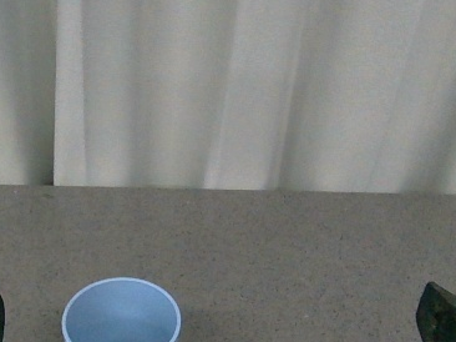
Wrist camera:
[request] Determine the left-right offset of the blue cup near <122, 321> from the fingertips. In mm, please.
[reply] About 36 millimetres left, I think.
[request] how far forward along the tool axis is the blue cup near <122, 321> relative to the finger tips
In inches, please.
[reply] 8 inches more.
